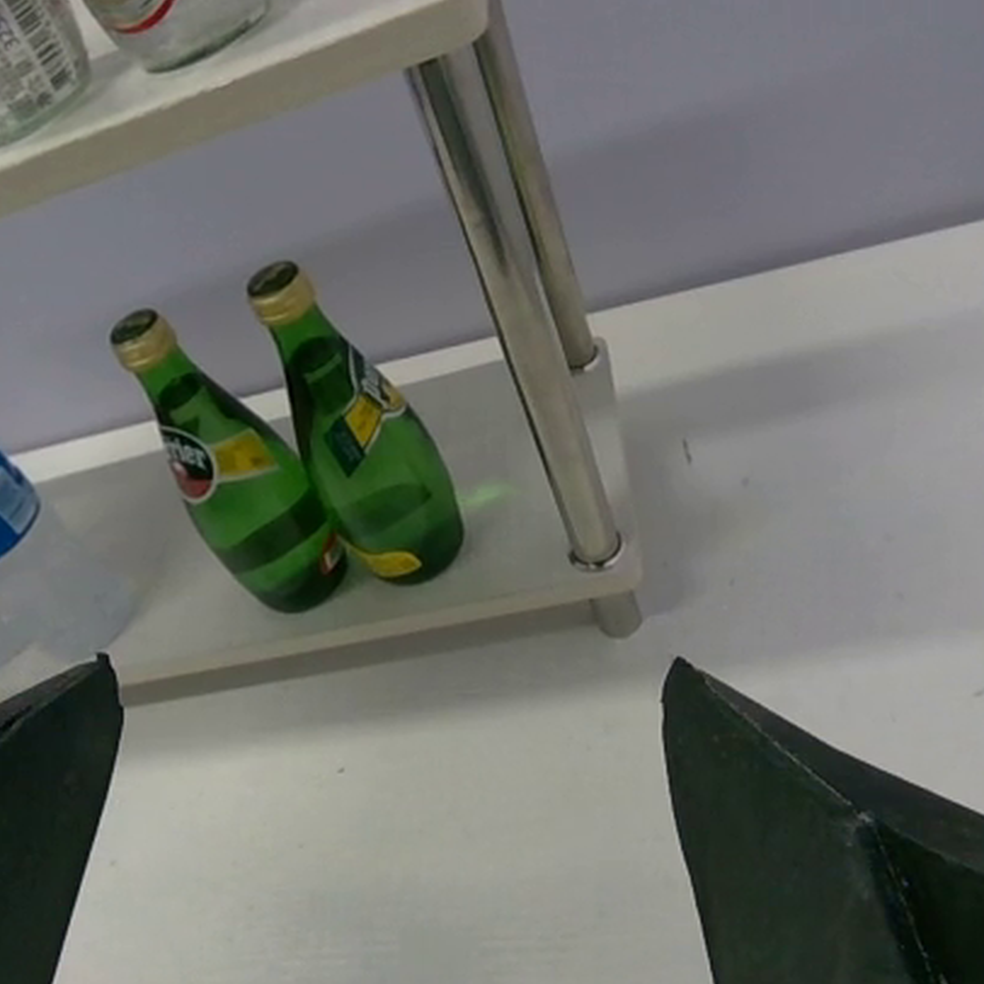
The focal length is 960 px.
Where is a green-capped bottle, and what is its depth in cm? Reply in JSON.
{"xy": [246, 490], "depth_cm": 47.7}
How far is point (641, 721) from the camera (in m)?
0.50
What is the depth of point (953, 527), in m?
0.51
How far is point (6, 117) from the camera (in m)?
0.34
